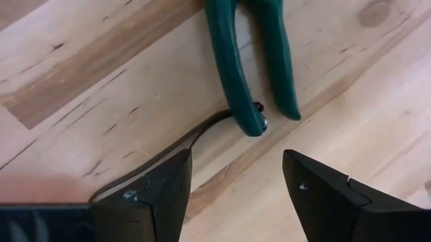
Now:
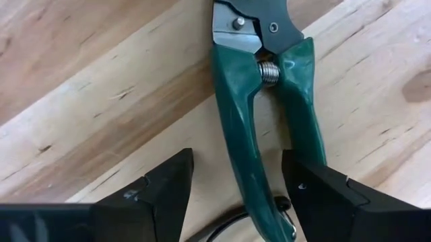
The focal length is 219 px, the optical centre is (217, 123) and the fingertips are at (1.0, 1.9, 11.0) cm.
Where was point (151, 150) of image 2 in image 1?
[153, 52]
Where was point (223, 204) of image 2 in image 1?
[213, 105]
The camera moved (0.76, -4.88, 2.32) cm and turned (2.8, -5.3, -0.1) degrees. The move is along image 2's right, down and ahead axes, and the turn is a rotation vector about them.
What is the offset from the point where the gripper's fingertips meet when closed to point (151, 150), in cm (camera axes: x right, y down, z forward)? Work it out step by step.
Match in image 1: (153, 52)
Lens distortion: small
Corrected for the turn = (153, 52) rotated by (-2.8, 5.3, 0.1) degrees = (175, 65)
Parallax in y = 65 - 150 = -85 px
Pixels from centre = 65 - 123 = -58 px
Depth = (focal length * move down - pixels from centre * move ahead) / parallax = (219 * (-4.88) - (-58) * 2.32) / (-85) = (-1068.72 - (-134.56)) / (-85) = -934.16 / (-85) = 11.0 cm
Right of the camera = (x - centre x) * depth / focal length = (151 - 217) * 11.0 / 219 = -3.3 cm
Down from the camera = (y - centre y) * depth / focal length = (150 - 123) * 11.0 / 219 = 1.4 cm
From the fingertips = (right, down, depth) - fingertips = (-3.3, 1.4, 11.0) - (1.0, 1.9, 11.0) = (-4.3, -0.5, 0.0) cm
Between the fingers? maybe
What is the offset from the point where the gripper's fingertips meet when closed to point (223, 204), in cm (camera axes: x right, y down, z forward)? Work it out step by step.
Match in image 1: (213, 105)
Lens distortion: small
Corrected for the turn = (213, 105) rotated by (-2.8, 5.3, 0.1) degrees = (233, 116)
Parallax in y = 116 - 204 = -88 px
Pixels from centre = 116 - 123 = -7 px
Depth = (focal length * move down - pixels from centre * move ahead) / parallax = (219 * (-4.88) - (-7) * 2.32) / (-88) = (-1068.72 - (-16.24)) / (-88) = -1052.48 / (-88) = 12.0 cm
Right of the camera = (x - centre x) * depth / focal length = (223 - 217) * 12.0 / 219 = 0.3 cm
Down from the camera = (y - centre y) * depth / focal length = (204 - 123) * 12.0 / 219 = 4.4 cm
From the fingertips = (right, down, depth) - fingertips = (0.3, 4.4, 12.0) - (1.0, 1.9, 11.0) = (-0.7, 2.5, 1.0) cm
Between the fingers? no
